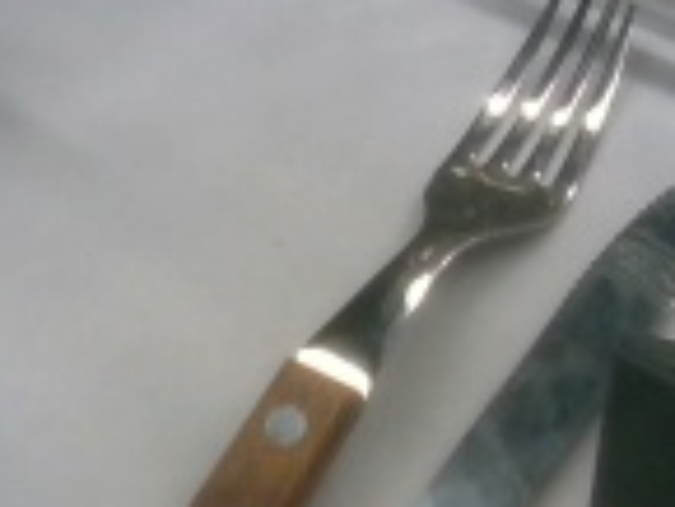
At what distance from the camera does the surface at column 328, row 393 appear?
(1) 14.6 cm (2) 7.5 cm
1
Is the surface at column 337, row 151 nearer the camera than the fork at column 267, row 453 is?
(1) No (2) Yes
1
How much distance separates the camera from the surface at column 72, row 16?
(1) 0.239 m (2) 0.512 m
1
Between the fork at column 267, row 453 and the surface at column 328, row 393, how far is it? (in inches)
0.5 in
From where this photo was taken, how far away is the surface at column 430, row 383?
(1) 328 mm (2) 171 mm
2
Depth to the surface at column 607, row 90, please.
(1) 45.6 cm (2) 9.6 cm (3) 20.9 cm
3
